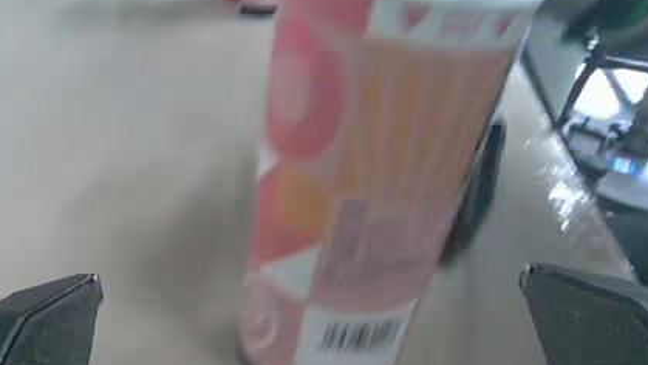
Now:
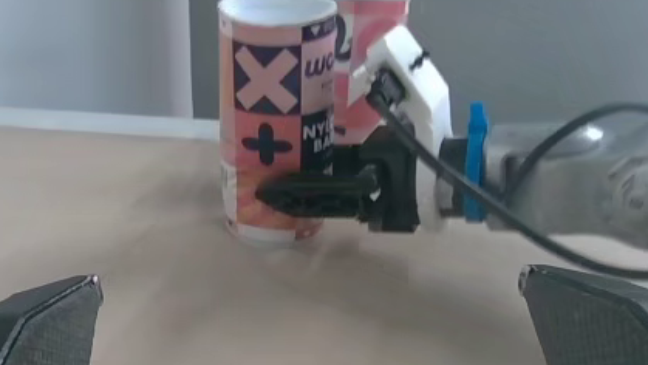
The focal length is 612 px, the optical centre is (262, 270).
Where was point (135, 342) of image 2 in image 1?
[57, 111]
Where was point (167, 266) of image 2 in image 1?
[84, 63]
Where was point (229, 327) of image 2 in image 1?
[133, 105]
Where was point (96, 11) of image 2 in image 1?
out of view
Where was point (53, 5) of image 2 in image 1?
out of view
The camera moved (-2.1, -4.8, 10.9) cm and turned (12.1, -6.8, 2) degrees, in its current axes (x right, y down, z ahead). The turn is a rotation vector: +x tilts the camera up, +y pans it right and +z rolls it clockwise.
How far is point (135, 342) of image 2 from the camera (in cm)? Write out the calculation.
Match in image 1: (57, 111)
Lens distortion: small
Corrected for the turn = (57, 111) rotated by (-12.1, 6.8, -2) degrees = (137, 252)
Disparity in y = 252 - 342 = -90 px
Pixels from centre = 252 - 270 = -18 px
Depth = (focal length · move down - pixels from centre · move ahead) / disparity = (612 · (-4.8) - (-18) · 10.9) / (-90) = (-2937.6 - (-196.2)) / (-90) = -2741.4 / (-90) = 30.5 cm
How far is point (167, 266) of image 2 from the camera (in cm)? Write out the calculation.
Match in image 1: (84, 63)
Lens distortion: small
Corrected for the turn = (84, 63) rotated by (-12.1, 6.8, -2) degrees = (162, 207)
Disparity in y = 207 - 266 = -59 px
Pixels from centre = 207 - 270 = -63 px
Depth = (focal length · move down - pixels from centre · move ahead) / disparity = (612 · (-4.8) - (-63) · 10.9) / (-59) = (-2937.6 - (-686.7)) / (-59) = -2250.9 / (-59) = 38.2 cm
